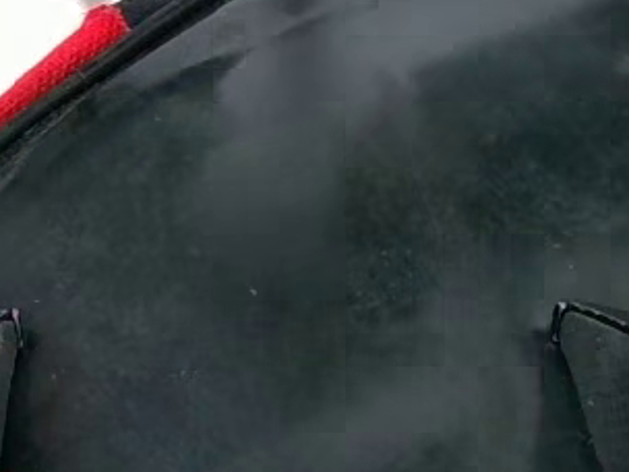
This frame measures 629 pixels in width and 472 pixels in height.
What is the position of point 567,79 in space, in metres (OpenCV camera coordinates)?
(0.037, -0.023, 0.129)

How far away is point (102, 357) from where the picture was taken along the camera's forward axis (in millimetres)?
98

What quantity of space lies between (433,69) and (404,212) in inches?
0.99

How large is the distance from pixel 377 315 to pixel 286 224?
0.017 meters

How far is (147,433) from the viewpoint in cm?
9.5

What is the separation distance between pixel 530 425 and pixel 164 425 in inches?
1.71

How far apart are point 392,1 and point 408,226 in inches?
1.53

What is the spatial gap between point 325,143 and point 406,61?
20 millimetres

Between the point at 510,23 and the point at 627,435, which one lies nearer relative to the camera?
the point at 627,435

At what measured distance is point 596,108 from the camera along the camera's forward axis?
12.7cm

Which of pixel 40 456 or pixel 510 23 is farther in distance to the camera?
pixel 510 23

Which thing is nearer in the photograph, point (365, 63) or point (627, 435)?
point (627, 435)

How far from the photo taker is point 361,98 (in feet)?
0.396

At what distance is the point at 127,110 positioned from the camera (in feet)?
0.365

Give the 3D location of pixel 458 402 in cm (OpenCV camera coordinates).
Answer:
(1.7, 2.0, 10.2)

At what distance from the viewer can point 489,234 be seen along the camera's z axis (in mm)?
114

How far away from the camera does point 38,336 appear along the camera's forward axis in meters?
0.097

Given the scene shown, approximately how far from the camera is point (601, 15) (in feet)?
0.444

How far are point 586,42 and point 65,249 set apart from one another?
85 mm

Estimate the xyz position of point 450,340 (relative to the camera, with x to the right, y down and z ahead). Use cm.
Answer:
(1.7, 1.3, 10.5)

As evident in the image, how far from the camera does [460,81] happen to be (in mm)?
125
